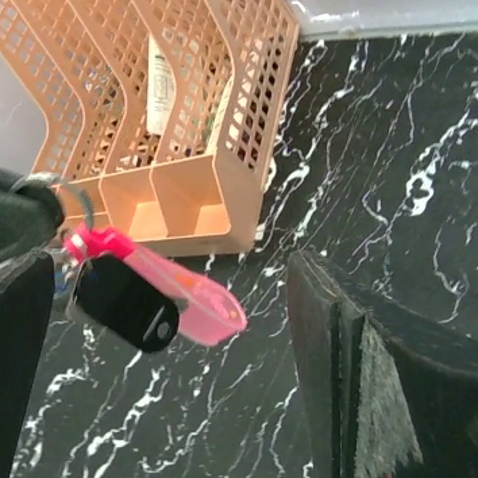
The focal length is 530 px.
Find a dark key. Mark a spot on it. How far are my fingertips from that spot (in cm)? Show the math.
Where the fingertips would meet: at (169, 259), depth ~ 14.9 cm
Dark key: at (111, 292), depth ~ 18.0 cm
Ahead = object depth - fingertip depth = 18.0 - 14.9 = 3.1 cm
Right of the fingertips ~ -2.1 cm
Down from the fingertips ~ 1.5 cm
Straight-line distance = sqrt(ahead**2 + right**2 + down**2) = sqrt(3.1**2 + (-2.1)**2 + 1.5**2) = 4.0 cm
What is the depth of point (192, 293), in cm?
20.4
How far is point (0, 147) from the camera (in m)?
0.81
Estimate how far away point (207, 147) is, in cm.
62.5
